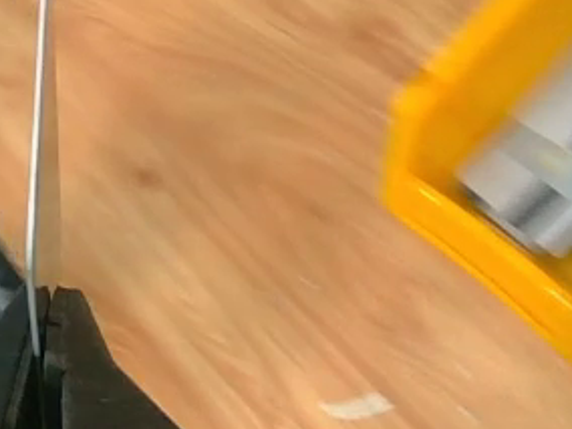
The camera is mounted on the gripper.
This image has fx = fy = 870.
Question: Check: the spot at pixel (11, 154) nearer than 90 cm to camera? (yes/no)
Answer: yes

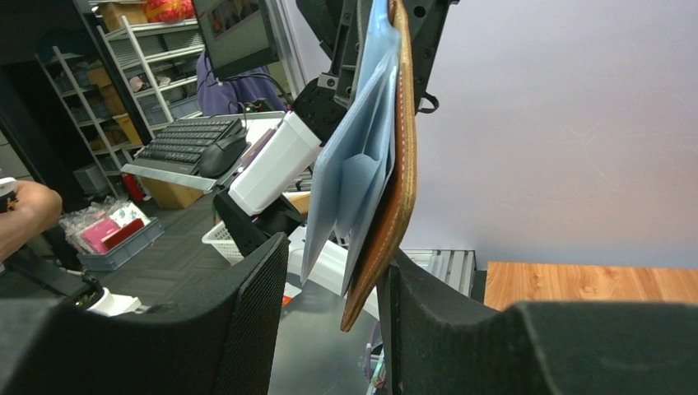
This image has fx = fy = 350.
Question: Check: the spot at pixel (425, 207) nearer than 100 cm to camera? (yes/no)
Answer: yes

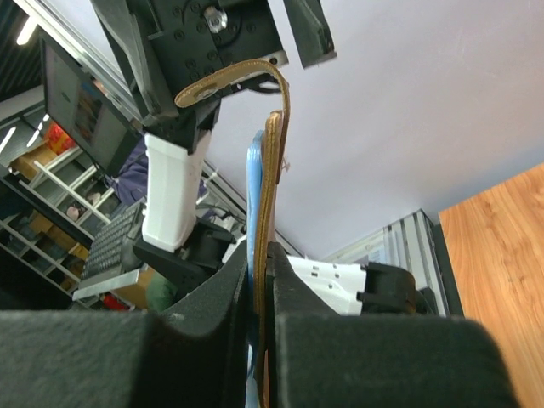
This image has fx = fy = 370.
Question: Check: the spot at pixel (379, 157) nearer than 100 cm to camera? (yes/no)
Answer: yes

